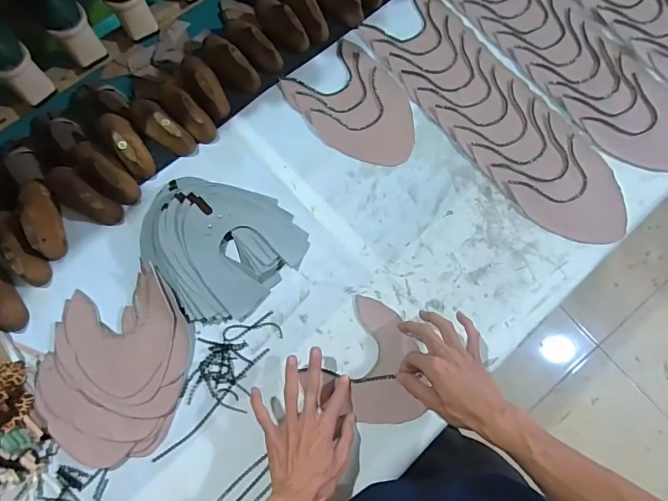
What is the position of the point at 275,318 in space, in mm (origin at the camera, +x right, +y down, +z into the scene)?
(-86, 100, 640)

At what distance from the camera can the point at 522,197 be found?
68.2 centimetres

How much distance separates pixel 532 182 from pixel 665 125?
0.815 feet

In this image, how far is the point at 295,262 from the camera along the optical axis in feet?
2.17

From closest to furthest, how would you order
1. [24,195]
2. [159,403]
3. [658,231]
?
[159,403], [24,195], [658,231]

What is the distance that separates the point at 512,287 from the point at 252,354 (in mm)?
395

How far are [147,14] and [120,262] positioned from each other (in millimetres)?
373

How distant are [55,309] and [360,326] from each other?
456 mm

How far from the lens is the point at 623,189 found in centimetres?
69.1

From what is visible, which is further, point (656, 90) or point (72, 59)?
point (656, 90)

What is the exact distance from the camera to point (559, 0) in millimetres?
795

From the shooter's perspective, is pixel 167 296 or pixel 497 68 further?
pixel 497 68

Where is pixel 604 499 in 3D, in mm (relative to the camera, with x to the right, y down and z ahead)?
(233, 215, 375)

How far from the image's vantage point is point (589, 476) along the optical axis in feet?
1.30

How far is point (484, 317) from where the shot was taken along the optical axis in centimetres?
63.2

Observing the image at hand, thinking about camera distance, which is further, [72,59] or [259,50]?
[259,50]

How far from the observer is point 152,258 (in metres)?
0.62

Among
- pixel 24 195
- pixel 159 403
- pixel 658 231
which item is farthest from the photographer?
pixel 658 231

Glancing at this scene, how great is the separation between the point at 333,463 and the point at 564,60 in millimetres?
757

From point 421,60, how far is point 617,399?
1.22m

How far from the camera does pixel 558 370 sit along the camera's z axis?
1346 millimetres

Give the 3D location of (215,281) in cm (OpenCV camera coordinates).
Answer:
(-17.2, 4.5, 63.0)

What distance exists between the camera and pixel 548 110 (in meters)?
0.73
